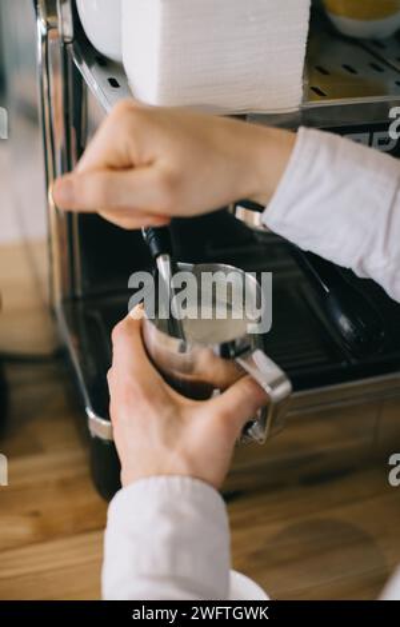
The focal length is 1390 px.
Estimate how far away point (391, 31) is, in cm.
119.1
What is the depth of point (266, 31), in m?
1.016
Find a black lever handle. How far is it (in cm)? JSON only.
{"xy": [340, 302], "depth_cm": 108.9}
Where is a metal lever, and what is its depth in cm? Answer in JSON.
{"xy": [166, 272], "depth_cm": 99.4}
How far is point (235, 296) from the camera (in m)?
1.008
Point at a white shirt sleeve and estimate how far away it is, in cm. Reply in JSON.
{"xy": [167, 542], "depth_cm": 89.1}
